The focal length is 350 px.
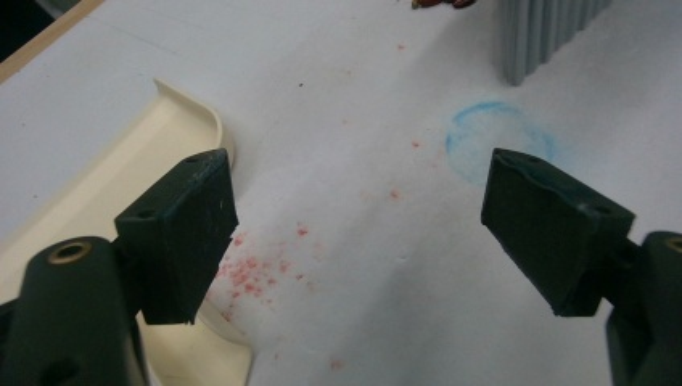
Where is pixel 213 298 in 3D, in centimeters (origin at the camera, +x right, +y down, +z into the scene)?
(-5.7, 4.8, 15.6)

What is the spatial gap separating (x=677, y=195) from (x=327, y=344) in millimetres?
144

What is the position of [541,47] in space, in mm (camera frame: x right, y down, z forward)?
(99, -71, 170)

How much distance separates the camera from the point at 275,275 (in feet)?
0.506

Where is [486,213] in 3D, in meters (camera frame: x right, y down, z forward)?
(0.044, 0.006, 0.103)

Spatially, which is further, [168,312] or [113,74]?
[113,74]

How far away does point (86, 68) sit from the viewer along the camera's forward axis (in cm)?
28.6

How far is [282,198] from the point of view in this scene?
173mm

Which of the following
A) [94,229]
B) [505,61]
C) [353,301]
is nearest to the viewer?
[353,301]

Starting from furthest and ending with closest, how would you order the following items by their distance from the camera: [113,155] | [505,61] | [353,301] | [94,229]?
[113,155]
[94,229]
[505,61]
[353,301]

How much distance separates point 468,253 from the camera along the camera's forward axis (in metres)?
0.139

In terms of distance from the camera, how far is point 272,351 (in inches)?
5.46

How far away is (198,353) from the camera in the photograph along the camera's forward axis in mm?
145

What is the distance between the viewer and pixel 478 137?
16.3cm

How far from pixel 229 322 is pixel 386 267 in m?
0.071

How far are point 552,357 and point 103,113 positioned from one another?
29.6cm

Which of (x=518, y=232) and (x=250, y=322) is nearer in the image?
(x=518, y=232)

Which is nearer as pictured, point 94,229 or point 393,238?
point 393,238

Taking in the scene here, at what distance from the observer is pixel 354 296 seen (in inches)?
5.57

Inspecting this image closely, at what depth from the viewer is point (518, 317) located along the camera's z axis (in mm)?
124

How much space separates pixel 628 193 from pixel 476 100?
7.5 cm

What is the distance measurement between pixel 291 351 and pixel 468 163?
0.110 meters

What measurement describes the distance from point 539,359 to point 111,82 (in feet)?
1.040
